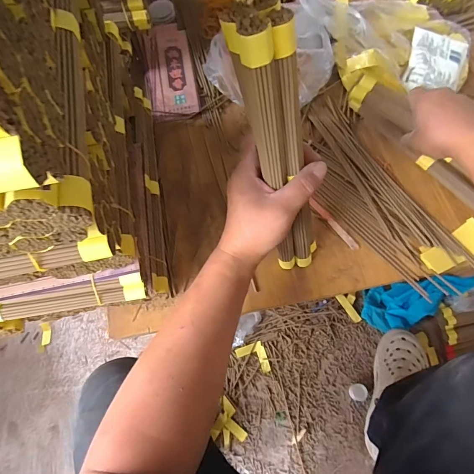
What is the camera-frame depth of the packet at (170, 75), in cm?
61.4
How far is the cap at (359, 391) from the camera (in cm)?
79.0
